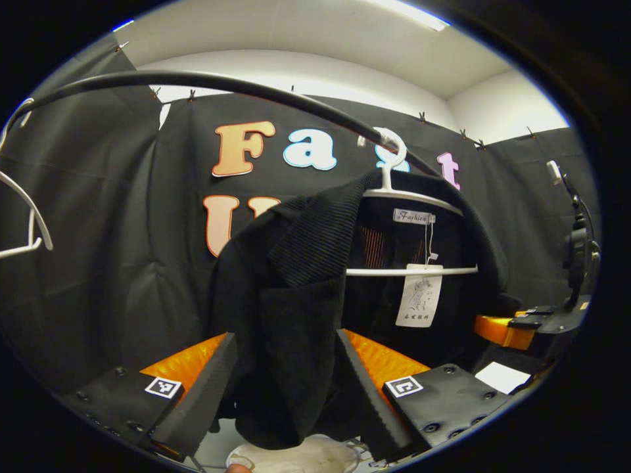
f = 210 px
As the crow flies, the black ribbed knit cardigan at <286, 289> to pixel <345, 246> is 6.9 centimeters.
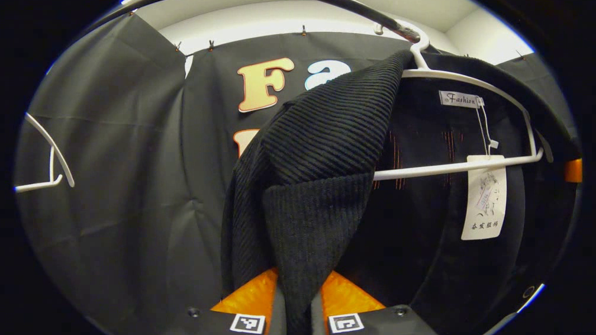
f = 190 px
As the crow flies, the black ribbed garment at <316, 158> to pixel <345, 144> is 1.7 centimeters.
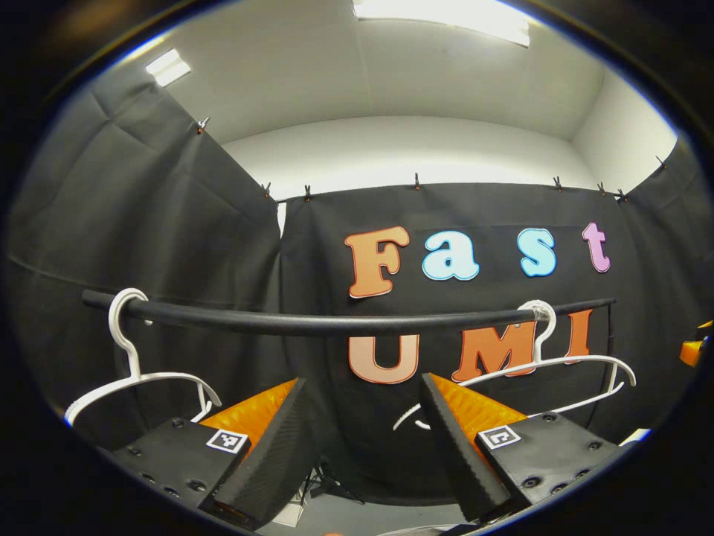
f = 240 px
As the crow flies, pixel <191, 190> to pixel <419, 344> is 96.1 centimeters.
